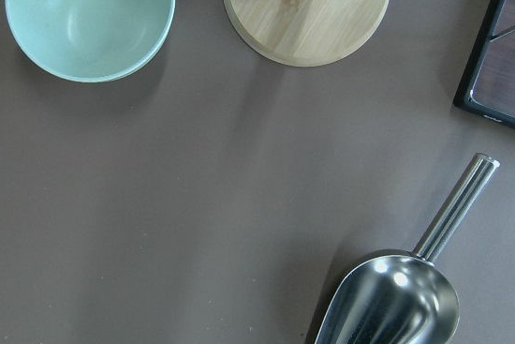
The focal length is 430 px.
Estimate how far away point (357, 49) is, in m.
0.390
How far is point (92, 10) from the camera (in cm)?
38.9
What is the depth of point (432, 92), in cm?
38.9
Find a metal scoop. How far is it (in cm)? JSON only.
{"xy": [390, 319], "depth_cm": 35.7}
